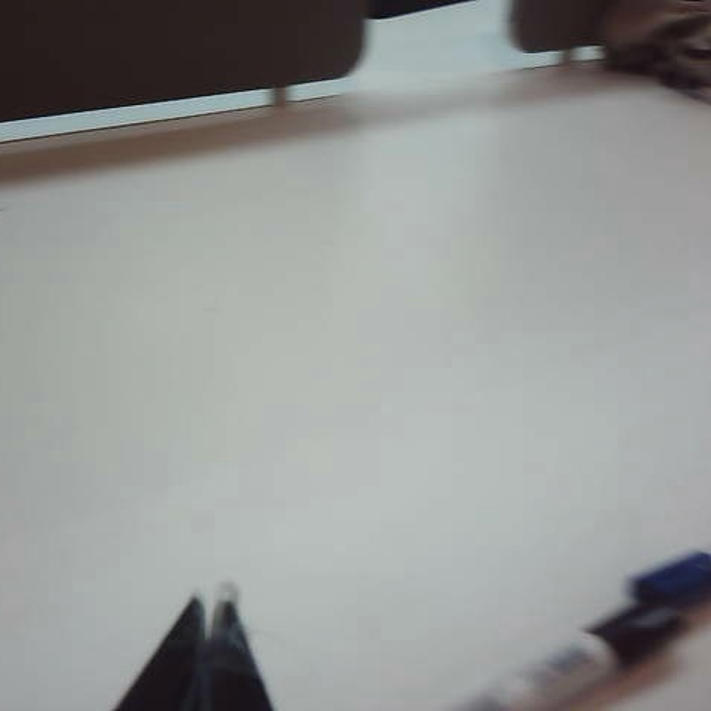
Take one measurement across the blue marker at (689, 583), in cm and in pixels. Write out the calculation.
Physical span ≈ 1.5 cm
Edges: (681, 559), (695, 601)
Apparent span = √((695 − 681)² + (601 − 559)²) = 44 px
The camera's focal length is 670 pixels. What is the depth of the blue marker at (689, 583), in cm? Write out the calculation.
Distance = focal length × physical span / apparent span = 670 × 1.5 / 44 = 22.8 cm
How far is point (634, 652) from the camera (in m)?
0.21
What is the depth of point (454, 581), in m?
0.24
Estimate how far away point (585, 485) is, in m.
0.28
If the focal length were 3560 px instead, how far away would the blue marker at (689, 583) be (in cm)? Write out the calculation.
Distance = focal length × physical span / apparent span = 3560 × 1.5 / 44 = 121.4 cm
